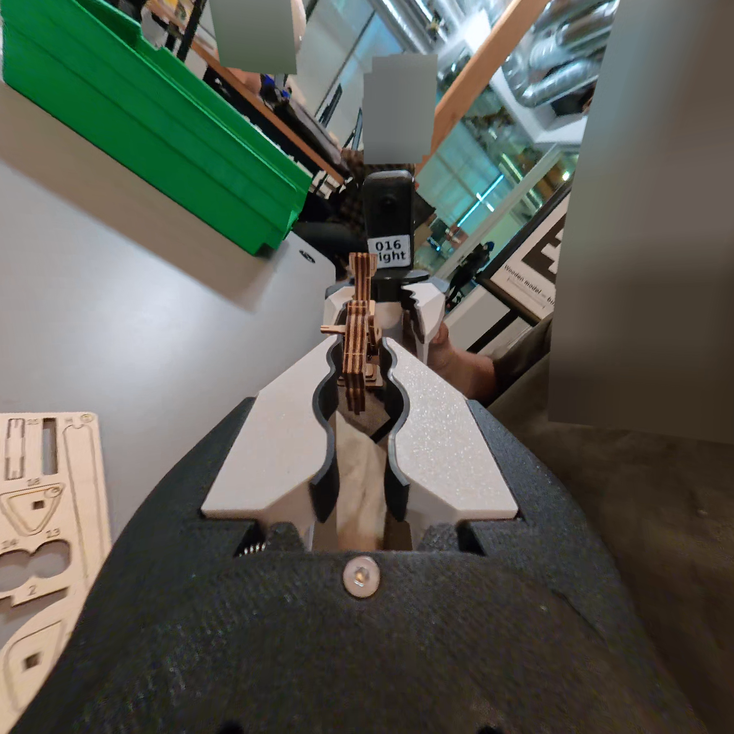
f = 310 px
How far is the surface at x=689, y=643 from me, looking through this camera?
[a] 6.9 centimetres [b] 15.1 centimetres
[b]
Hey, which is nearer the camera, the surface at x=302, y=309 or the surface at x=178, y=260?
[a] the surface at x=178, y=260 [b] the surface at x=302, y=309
[a]
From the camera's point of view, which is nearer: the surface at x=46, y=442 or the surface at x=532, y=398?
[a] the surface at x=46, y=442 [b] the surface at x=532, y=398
[a]
